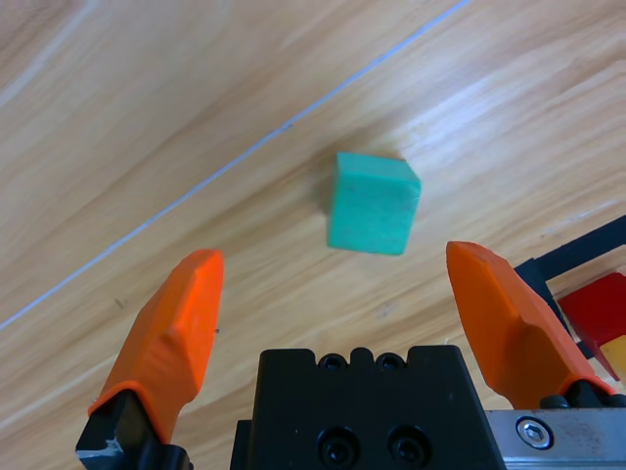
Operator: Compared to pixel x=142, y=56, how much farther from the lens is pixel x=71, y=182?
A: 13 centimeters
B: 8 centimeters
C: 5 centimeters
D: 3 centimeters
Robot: D: 3 centimeters
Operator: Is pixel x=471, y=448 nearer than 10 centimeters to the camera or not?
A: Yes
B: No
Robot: A: Yes
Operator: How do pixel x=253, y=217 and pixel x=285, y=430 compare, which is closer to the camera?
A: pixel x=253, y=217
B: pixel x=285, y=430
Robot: B: pixel x=285, y=430
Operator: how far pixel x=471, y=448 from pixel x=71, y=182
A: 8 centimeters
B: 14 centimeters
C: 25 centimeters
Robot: C: 25 centimeters
